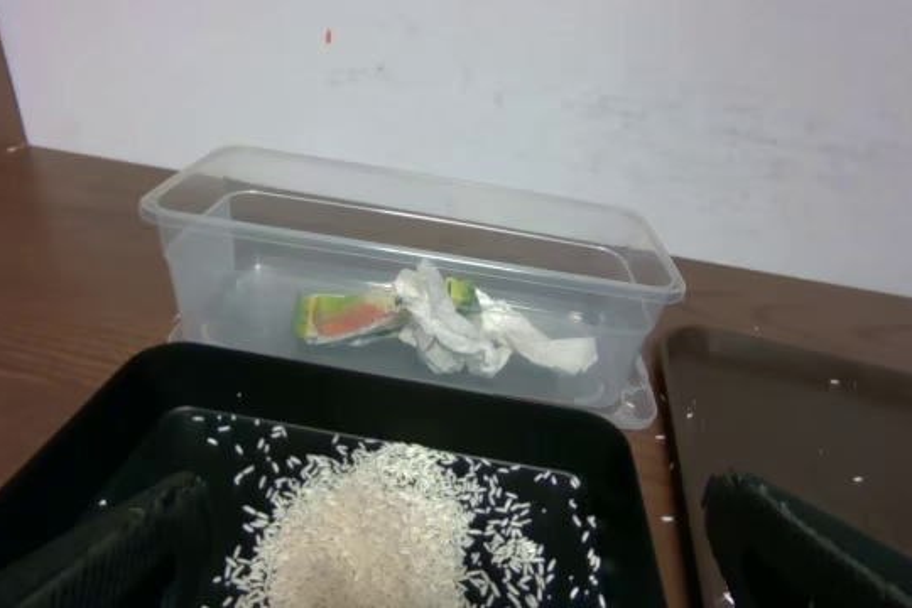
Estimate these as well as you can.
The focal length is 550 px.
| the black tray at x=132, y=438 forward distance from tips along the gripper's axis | 159 mm |
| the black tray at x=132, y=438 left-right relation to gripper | Left |
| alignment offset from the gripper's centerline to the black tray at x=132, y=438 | Left by 173 mm, down by 120 mm |
